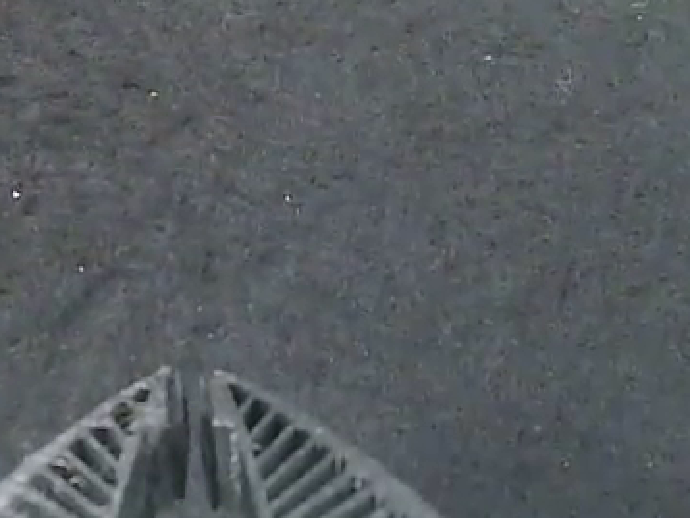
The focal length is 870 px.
how far away is the surface at <347, 245> from the camera in this shot
Use m. Roughly is fine.

0.25m

camera to the surface at <64, 85> distance pls
Use m. Roughly is fine.

0.26m

Compute the depth of the surface at <79, 66> in camera coordinates. Use m. Roughly is fine.

0.27m

Which is nearer to us in this shot, the surface at <608, 270> or the surface at <330, 476>?

the surface at <330, 476>

How far away does the surface at <648, 405> sit from the point where this was shot (m)? Roughly is fine.

0.23m

please estimate depth for the surface at <18, 274>
Use m. Roughly is fine.

0.23m

